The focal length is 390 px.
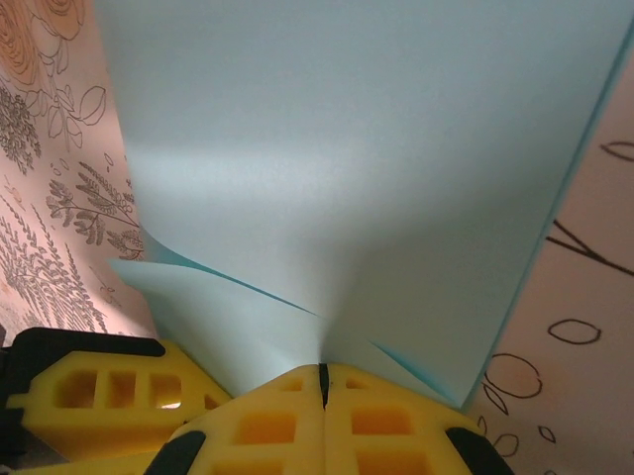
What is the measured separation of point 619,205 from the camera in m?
0.047

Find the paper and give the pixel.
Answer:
[347,148]

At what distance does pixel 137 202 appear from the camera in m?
0.117

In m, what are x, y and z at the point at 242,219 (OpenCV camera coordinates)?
(-0.018, -0.004, 0.088)

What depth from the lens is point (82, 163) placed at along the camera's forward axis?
130 mm

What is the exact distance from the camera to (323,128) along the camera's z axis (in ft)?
0.220

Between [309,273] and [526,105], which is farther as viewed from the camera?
[309,273]

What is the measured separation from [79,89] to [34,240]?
125 mm

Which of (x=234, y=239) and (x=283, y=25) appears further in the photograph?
(x=234, y=239)

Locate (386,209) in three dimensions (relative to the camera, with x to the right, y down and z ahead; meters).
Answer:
(0.011, -0.005, 0.065)

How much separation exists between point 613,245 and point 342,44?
47 mm

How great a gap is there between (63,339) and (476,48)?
12.3cm

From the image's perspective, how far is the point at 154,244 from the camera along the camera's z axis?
12.0 centimetres

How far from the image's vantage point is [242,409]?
70 millimetres

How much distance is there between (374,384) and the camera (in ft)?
0.257

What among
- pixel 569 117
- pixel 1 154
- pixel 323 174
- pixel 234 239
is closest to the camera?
pixel 569 117

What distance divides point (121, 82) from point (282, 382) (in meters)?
0.083

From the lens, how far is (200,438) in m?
0.060
